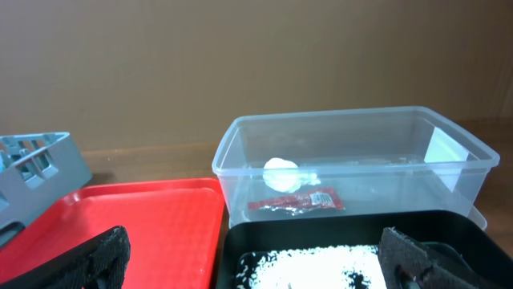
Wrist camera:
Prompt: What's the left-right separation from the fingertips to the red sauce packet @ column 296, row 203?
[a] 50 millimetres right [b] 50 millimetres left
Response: a

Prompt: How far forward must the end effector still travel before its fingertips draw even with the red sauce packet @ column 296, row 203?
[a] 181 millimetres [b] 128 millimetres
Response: a

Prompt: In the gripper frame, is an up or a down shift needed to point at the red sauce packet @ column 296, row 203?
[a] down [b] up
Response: a

